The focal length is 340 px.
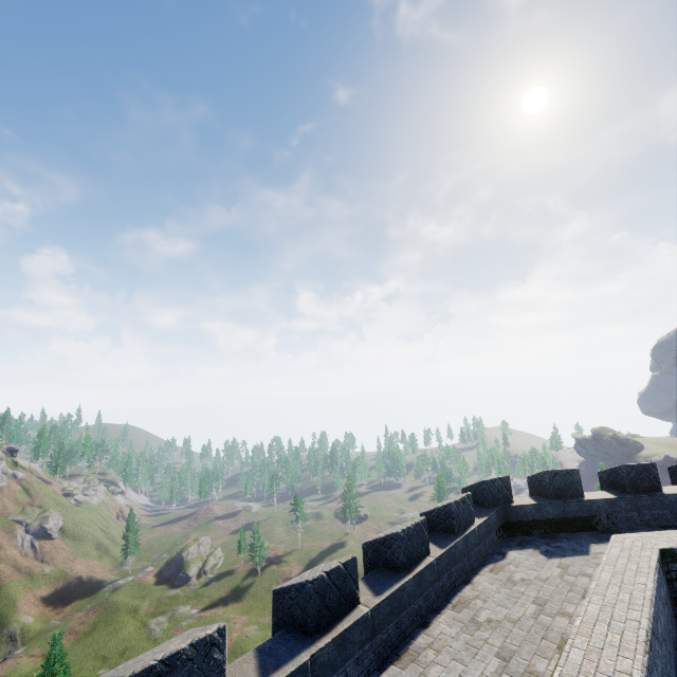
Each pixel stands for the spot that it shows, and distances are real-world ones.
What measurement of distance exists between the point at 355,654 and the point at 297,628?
1.18 m

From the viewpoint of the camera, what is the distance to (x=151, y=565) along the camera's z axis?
73688 millimetres

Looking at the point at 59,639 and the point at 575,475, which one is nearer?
the point at 575,475

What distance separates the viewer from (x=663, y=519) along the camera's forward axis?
12.3 metres

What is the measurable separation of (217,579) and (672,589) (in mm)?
79860

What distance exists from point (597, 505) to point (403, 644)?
9.62 metres

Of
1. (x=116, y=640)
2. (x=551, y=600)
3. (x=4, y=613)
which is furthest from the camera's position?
(x=4, y=613)

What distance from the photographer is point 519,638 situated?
281 inches

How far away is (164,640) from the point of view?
50375mm

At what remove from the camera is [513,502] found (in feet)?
41.4

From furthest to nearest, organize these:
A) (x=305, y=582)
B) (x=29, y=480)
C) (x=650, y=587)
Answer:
(x=29, y=480), (x=650, y=587), (x=305, y=582)

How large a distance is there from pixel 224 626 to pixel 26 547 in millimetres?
96090

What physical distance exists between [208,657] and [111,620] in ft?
247

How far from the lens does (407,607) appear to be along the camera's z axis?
7555mm

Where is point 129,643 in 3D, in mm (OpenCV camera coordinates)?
(-31072, 45388, 50344)

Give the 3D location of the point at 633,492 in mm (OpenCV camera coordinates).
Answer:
(11103, 5801, 12758)

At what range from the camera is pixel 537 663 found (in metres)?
6.45

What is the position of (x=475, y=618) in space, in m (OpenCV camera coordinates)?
(3.19, 6.52, 7.89)

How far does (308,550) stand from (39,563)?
53.9 metres

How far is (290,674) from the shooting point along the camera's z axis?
525cm

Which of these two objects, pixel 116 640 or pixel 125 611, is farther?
pixel 125 611

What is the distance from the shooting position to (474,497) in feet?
41.7

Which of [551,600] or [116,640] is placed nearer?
[551,600]
